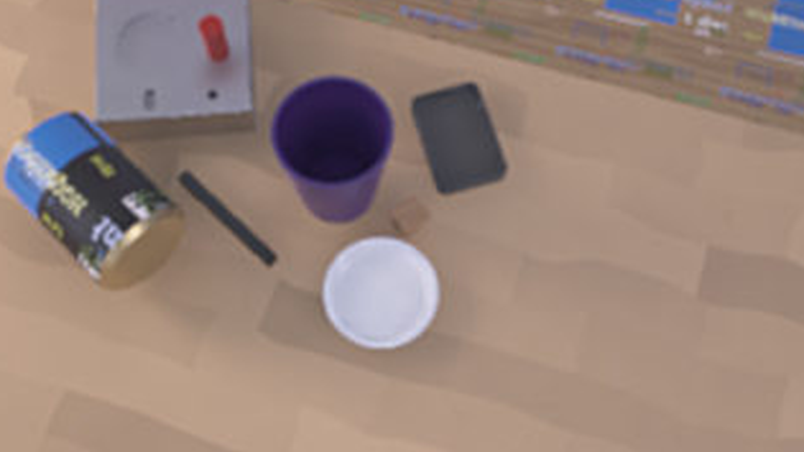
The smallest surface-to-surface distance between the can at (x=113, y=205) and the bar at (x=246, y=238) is 23 millimetres.
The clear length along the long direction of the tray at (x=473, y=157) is 72 millimetres.
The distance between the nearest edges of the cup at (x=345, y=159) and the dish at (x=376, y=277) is 19 millimetres.
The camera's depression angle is 70 degrees.
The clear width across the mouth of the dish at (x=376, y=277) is 70 millimetres.
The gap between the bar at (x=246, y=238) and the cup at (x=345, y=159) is 38 millimetres.
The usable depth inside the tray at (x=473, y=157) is 8 millimetres.
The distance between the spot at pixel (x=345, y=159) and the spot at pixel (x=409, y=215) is 66 millimetres.
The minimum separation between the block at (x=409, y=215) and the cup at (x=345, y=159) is 14 millimetres.
